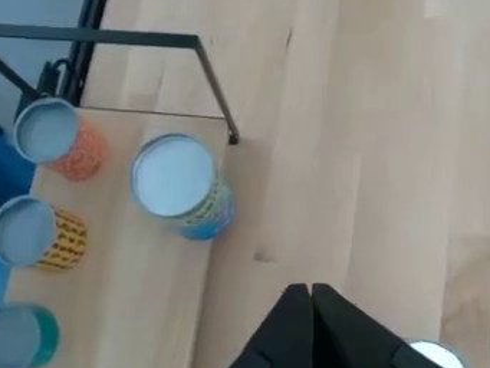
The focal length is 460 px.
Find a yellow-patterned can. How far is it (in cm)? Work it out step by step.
Pixel: (38, 235)
Endpoints: (34, 266), (41, 200)
Apparent size = sqrt((41 - 34)**2 + (266 - 200)**2) = 66 px
Actual size ~ 5.9 cm
Depth = focal length * actual size / apparent size = 460 * 5.9 / 66 = 41.1 cm
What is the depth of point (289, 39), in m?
0.524
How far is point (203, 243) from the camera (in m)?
0.443
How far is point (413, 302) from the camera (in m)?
0.448
